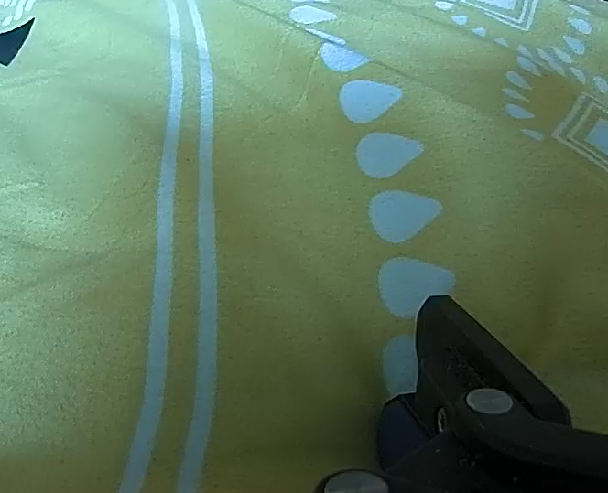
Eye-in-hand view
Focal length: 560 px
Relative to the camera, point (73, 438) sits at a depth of 0.104 metres.
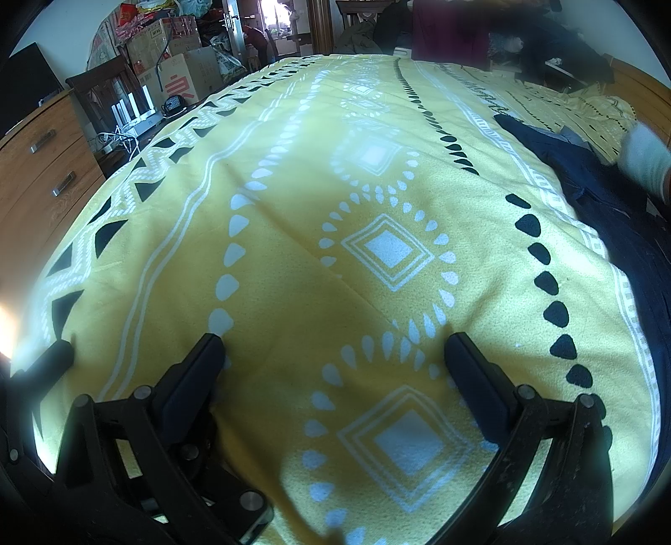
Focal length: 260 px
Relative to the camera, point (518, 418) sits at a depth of 0.054 metres.
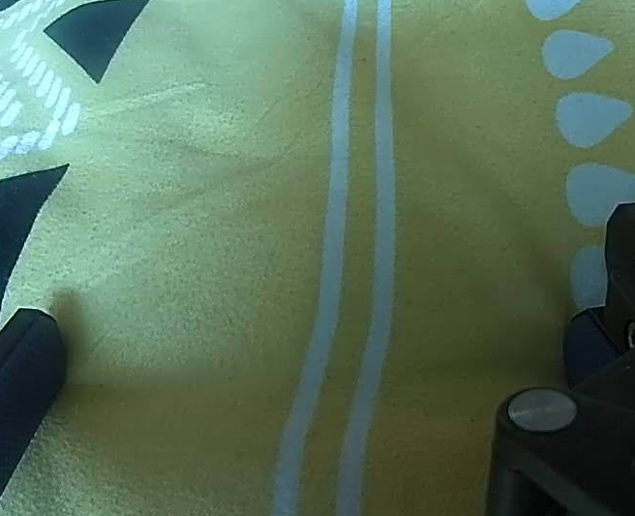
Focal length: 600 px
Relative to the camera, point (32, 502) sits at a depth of 0.098 metres.
